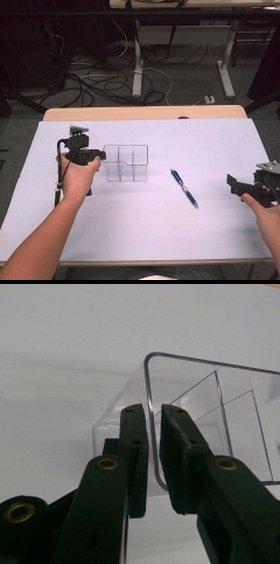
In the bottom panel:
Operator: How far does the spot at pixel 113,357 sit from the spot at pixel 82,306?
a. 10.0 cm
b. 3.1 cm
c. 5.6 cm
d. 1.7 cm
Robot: c
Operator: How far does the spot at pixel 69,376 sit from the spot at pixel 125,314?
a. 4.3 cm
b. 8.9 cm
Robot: b
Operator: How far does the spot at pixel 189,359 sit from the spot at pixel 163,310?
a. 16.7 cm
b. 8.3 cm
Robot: a
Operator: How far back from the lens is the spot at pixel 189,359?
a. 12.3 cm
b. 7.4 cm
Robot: a
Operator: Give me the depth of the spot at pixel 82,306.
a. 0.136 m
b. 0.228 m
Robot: b
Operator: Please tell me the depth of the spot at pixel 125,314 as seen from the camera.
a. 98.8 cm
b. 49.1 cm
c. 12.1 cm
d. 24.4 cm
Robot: d
